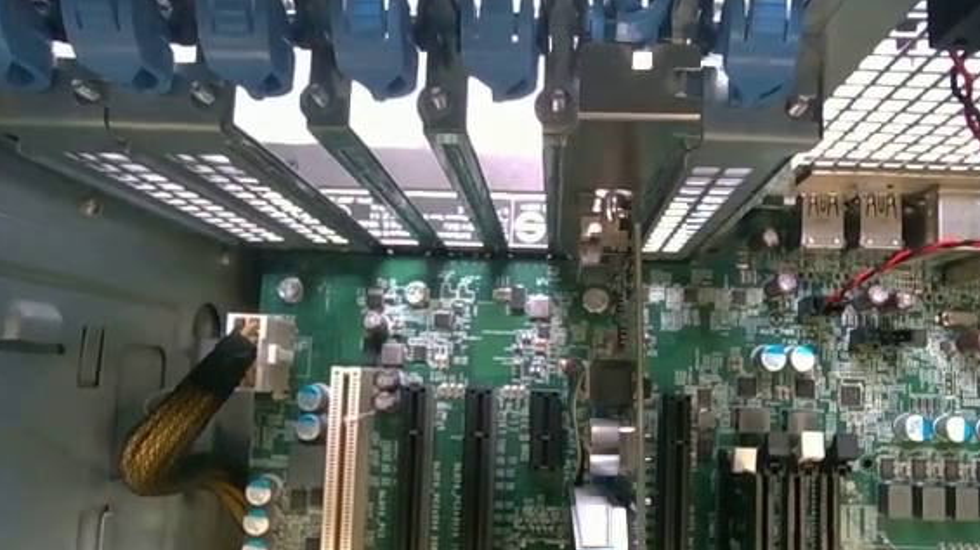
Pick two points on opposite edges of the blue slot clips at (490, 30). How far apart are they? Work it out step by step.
Physical size ≈ 1.2 cm
Edge pixels: (462, 30), (538, 30)
Apparent size = 538 − 462 = 76 px
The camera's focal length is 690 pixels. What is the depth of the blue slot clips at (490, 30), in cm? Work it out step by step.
Distance from the camera = focal length × physical size ÷ apparent size = 690 × 1.2 ÷ 76 = 10.9 cm
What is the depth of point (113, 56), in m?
0.11
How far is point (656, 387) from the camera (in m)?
0.22
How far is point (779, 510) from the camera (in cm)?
21.2
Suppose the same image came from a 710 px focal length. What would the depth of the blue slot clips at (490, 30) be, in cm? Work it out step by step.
Distance from the camera = focal length × physical size ÷ apparent size = 710 × 1.2 ÷ 76 = 11.2 cm
